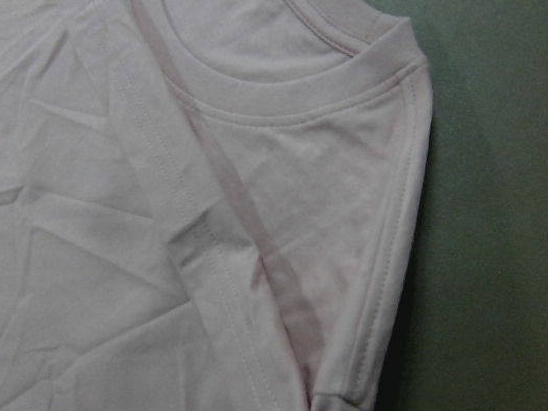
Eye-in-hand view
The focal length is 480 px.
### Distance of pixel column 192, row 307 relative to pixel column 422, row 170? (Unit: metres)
0.113

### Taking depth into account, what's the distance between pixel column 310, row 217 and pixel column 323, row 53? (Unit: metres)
0.075

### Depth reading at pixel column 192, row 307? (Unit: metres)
0.207

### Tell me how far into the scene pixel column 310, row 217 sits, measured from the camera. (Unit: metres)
0.203

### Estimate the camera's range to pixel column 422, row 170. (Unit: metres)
0.194

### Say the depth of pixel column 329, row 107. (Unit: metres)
0.209

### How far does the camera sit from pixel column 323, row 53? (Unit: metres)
0.215

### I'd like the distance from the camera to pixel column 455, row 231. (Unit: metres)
0.188

